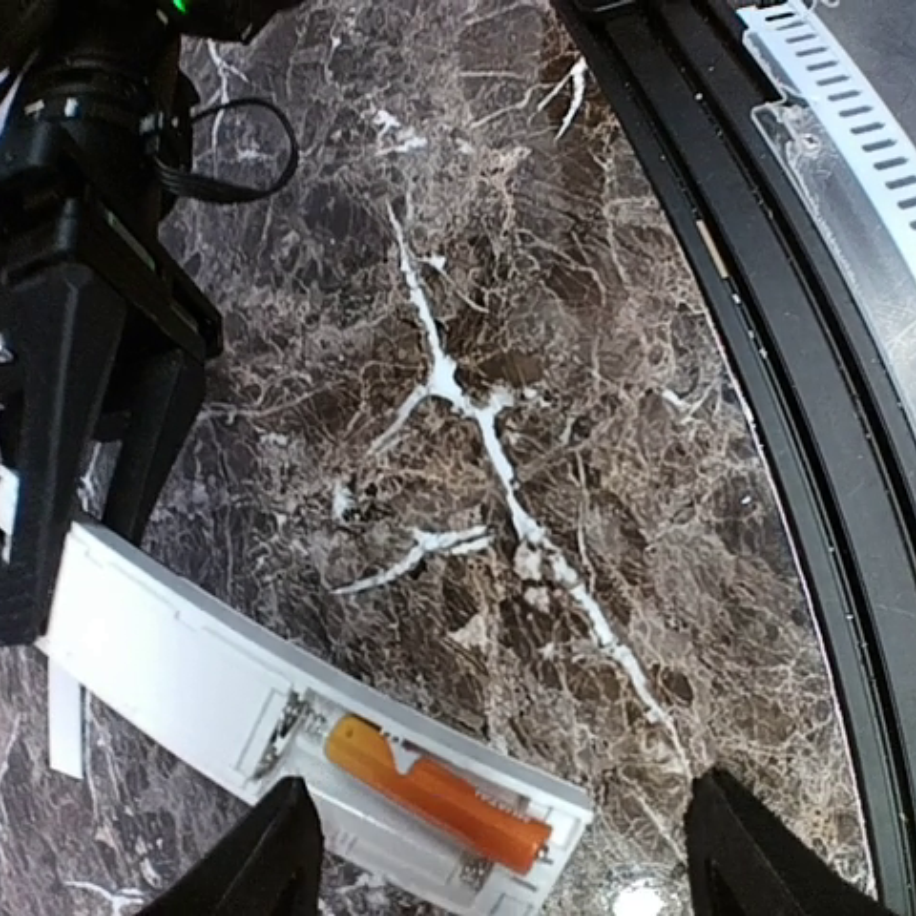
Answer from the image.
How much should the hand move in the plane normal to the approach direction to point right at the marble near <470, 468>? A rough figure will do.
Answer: 0.01 meters left / 0.02 meters down
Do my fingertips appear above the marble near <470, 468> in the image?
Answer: no
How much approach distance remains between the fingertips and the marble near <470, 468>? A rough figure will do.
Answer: roughly 0.17 meters
